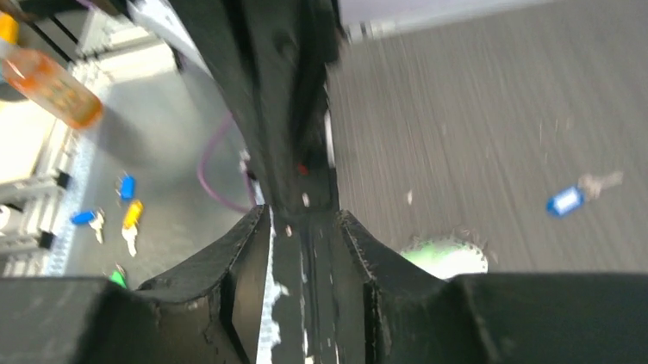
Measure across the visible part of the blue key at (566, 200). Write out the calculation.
Physical span ≈ 5.1 cm
Opposite edges: (548, 211), (583, 192)
Span in pixels = √((583 - 548)² + (211 - 192)²) = 40 px
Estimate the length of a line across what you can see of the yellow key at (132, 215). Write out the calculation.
Physical span ≈ 5.0 cm
Opposite edges: (126, 228), (140, 200)
Span in pixels = √((140 - 126)² + (228 - 200)²) = 31 px
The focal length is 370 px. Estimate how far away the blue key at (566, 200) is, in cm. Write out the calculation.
Depth = focal length × physical span / span in pixels = 370 × 5.1 / 40 = 47.2 cm
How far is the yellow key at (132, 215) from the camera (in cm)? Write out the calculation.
Depth = focal length × physical span / span in pixels = 370 × 5.0 / 31 = 59.7 cm
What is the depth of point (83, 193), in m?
0.674
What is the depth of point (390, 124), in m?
0.583
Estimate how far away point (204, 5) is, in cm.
13.6
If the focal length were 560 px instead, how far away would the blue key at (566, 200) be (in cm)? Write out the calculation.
Depth = focal length × physical span / span in pixels = 560 × 5.1 / 40 = 71.4 cm
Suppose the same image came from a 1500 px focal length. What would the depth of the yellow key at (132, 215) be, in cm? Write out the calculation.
Depth = focal length × physical span / span in pixels = 1500 × 5.0 / 31 = 241.9 cm
